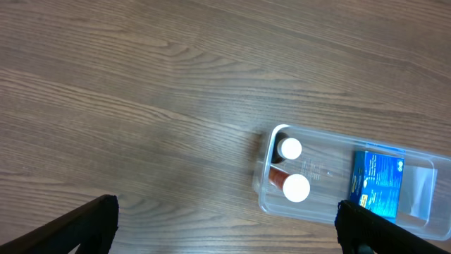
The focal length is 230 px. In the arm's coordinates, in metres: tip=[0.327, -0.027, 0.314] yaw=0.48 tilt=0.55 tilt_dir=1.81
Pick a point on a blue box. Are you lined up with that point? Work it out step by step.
Blue box: pixel (376, 180)
Going straight down, the gripper lands at: (200, 158)
Gap right in the picture: about 0.315 m
Gap up in the picture: about -0.039 m
Picture right, in the arm's axes = (cos(yaw), sin(yaw)) = (cos(0.48), sin(0.48)) = (0.887, 0.462)
Picture up, in the arm's axes = (-sin(yaw), cos(yaw)) = (-0.462, 0.887)
Move = gap right * picture right + gap up * picture up = 0.315 * (0.887, 0.462) + (-0.039) * (-0.462, 0.887) = (0.297, 0.111) m
New position = tip + move = (0.327, -0.027) + (0.297, 0.111) = (0.624, 0.084) m
Length of the move = sqrt(0.297^2 + 0.111^2) = 0.317 m
Lined up (within 0.02 m)? 0.317 >= 0.02, so no
